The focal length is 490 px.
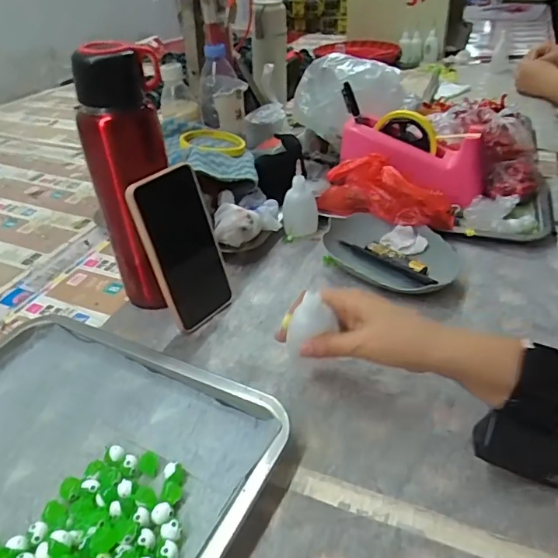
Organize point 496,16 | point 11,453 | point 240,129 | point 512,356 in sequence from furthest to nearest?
point 496,16, point 240,129, point 11,453, point 512,356

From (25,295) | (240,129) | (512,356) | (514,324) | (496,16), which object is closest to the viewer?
(512,356)

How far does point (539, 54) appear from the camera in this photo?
3.408 ft

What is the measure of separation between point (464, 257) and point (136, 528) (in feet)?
1.439

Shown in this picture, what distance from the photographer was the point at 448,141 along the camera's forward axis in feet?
2.183

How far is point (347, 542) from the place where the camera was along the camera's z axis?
13.48 inches

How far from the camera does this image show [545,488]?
36.0cm

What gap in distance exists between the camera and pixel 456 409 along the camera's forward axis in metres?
0.421

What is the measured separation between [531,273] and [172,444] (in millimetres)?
424

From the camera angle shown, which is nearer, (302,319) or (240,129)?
(302,319)

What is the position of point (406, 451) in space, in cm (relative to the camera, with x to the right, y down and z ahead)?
(10.0, 13.4, 39.2)

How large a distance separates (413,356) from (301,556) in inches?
6.30

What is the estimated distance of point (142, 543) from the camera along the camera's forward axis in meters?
0.335

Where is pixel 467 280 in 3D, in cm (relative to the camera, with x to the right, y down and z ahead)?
(20.8, 0.1, 54.8)

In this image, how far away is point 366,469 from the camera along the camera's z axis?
383 millimetres

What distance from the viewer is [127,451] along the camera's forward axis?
397 mm

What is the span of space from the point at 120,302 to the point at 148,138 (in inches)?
7.76

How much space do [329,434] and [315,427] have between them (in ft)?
0.043

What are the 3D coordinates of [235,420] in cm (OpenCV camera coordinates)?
(-3.6, 11.8, 41.8)

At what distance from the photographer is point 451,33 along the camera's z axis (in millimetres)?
1442

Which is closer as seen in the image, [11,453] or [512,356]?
[512,356]

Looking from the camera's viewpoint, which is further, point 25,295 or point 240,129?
point 240,129

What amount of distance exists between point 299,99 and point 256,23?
0.921 ft
